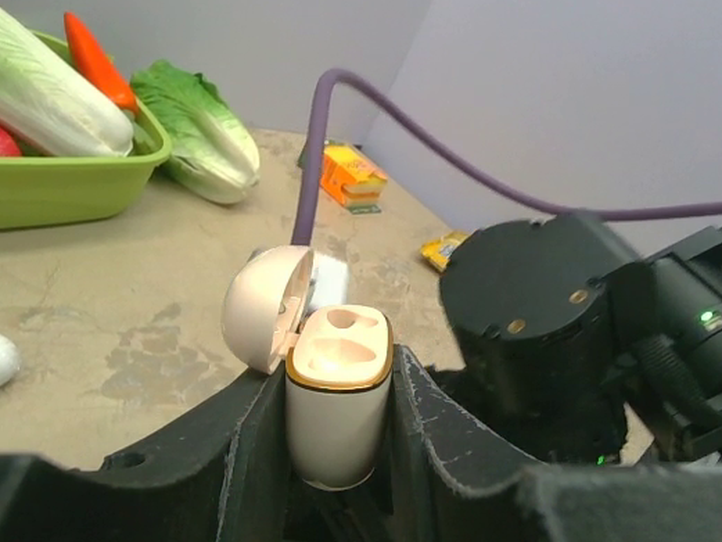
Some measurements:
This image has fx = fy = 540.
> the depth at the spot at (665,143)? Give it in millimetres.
707 mm
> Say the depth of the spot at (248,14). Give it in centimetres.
73.4 cm
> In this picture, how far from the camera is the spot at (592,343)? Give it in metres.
0.176 m
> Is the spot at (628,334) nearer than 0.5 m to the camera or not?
yes
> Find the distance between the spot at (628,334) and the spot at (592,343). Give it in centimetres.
2.4 cm
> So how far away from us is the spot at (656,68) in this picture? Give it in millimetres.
706 mm
